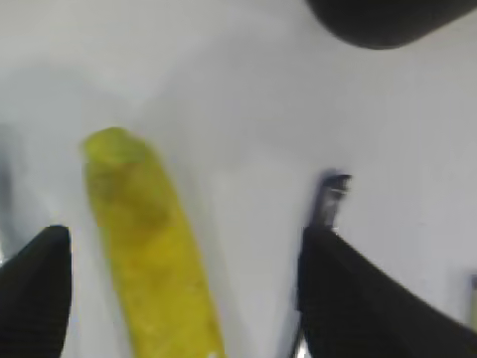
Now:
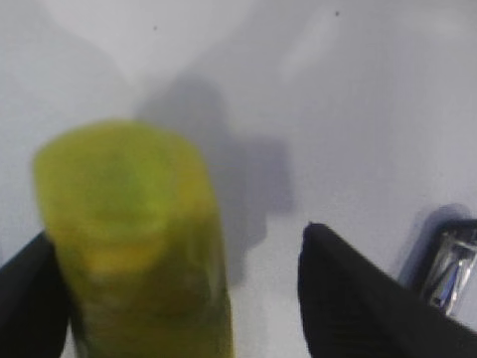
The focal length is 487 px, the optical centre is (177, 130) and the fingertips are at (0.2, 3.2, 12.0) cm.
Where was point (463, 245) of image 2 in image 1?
[337, 191]
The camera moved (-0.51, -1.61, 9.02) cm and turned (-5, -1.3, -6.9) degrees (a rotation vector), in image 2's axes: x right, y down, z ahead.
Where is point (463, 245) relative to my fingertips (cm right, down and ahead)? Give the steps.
Same point in image 1: (337, 191)
Lens distortion: small
With the camera's turn undone = (337, 191) rotated by (5, 1.3, 6.9) degrees = (342, 168)
Shift in x = 342 - 463 = -121 px
Pixels from centre = 342 - 177 = 165 px
Depth = (focal length * move right - pixels from centre * move ahead) / shift = (487 * (-0.51) - 165 * 9.02) / (-121) = (-248.37 - 1488.3) / (-121) = -1736.67 / (-121) = 14.4 cm
Right of the camera = (x - centre x) * depth / focal length = (463 - 177) * 14.4 / 487 = 8.5 cm
Down from the camera = (y - centre y) * depth / focal length = (245 - 130) * 14.4 / 487 = 3.4 cm
From the fingertips = (right, down, depth) - fingertips = (8.5, 3.4, 14.4) - (0.2, 3.2, 12.0) = (8.3, 0.2, 2.4) cm
Between the fingers? no
